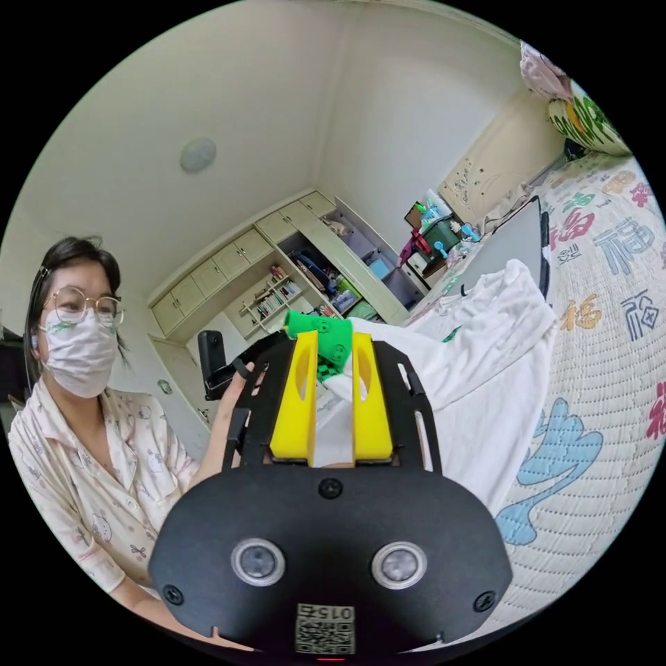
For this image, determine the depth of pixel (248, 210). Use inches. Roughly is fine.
134
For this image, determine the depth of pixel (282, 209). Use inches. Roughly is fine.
150
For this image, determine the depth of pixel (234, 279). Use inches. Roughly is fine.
141
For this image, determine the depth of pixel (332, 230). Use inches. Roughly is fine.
160
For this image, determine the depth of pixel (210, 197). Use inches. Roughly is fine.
98
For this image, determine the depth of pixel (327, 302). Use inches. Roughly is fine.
148
